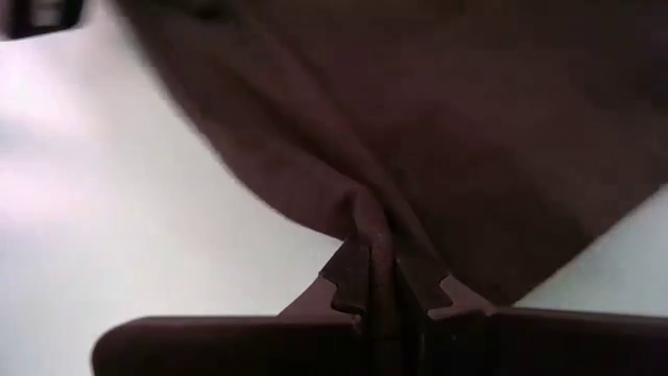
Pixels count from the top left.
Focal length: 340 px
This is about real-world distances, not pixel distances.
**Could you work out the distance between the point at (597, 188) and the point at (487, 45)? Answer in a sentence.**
The point at (597, 188) and the point at (487, 45) sit about 75 millimetres from each other.

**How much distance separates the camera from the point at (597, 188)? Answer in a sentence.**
Along the camera's viewing axis, the point at (597, 188) is 125 millimetres out.

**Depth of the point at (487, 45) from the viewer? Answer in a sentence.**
The camera is separated from the point at (487, 45) by 151 millimetres.

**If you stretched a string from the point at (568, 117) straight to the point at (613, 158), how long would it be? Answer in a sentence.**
The point at (613, 158) lies at a distance from the point at (568, 117) of about 22 millimetres.

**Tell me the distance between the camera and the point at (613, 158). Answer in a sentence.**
The depth of the point at (613, 158) is 126 millimetres.

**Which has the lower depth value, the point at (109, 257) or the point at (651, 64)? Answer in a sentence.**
Between the point at (109, 257) and the point at (651, 64), the lens is nearest to the point at (651, 64).

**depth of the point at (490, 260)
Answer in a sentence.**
The camera depth at the point at (490, 260) is 131 millimetres.

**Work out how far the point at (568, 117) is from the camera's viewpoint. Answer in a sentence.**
The camera's distance to the point at (568, 117) comes out to 136 millimetres.

